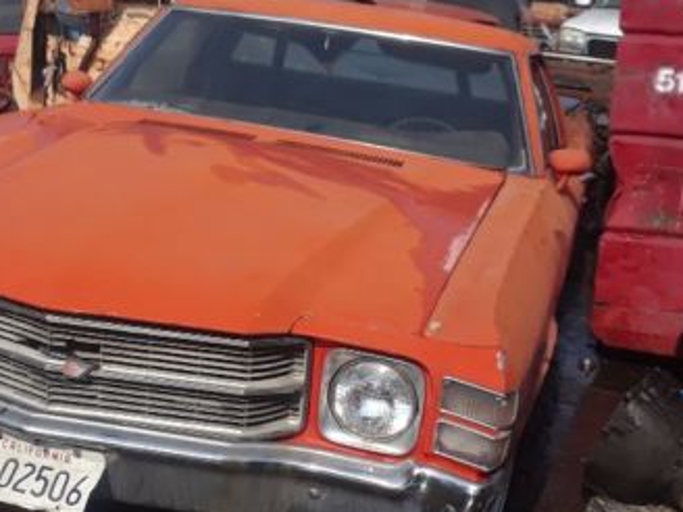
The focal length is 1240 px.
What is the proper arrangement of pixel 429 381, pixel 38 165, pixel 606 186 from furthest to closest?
1. pixel 606 186
2. pixel 38 165
3. pixel 429 381

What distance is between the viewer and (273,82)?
457 centimetres

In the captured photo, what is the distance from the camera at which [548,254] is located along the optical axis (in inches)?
151

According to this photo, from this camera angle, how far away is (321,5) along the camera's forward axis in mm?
4876

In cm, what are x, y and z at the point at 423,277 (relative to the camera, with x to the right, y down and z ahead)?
(21, 6, 323)

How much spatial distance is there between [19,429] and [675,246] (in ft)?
11.5

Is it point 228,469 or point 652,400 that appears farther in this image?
point 652,400

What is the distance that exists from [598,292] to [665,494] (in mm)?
1658

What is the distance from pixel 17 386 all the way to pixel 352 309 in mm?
864

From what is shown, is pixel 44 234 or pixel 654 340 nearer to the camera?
pixel 44 234

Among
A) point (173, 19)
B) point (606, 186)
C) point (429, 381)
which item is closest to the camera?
point (429, 381)

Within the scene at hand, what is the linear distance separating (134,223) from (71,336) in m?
0.42

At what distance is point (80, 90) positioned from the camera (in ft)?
15.5

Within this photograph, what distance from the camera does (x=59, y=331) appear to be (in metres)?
2.95

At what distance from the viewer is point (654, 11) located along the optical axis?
17.9 feet

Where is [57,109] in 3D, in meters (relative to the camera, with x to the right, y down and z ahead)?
(-1.06, -0.55, 4.55)

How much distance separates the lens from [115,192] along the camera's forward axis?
346 cm

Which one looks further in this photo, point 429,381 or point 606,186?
point 606,186

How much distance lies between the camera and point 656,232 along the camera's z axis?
18.4ft

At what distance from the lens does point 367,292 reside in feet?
10.1

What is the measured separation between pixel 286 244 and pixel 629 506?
180cm

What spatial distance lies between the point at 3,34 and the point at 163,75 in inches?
236

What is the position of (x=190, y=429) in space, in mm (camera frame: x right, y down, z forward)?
(-368, 424, 2987)
